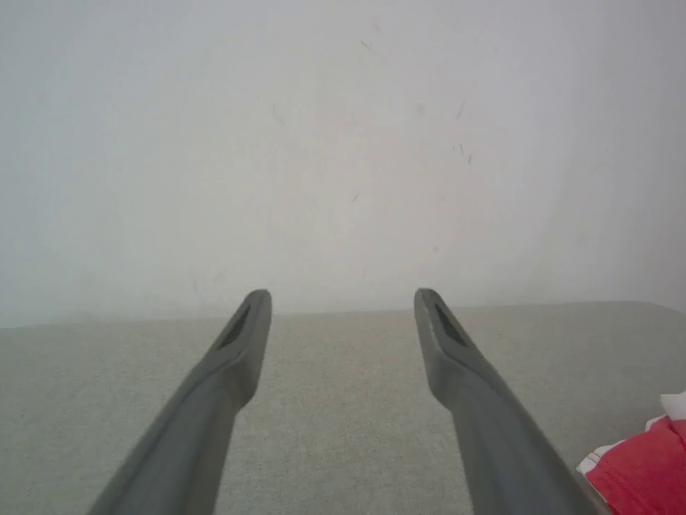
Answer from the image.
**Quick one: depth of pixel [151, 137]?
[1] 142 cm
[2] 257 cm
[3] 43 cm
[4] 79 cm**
3

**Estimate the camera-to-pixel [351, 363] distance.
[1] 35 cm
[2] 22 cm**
1

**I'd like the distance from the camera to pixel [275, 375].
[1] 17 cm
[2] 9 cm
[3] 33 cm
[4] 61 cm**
3

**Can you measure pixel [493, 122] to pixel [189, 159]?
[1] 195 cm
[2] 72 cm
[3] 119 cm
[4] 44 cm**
4

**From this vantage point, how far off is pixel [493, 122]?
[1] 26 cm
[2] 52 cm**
2

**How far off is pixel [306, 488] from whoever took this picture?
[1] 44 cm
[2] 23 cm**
2

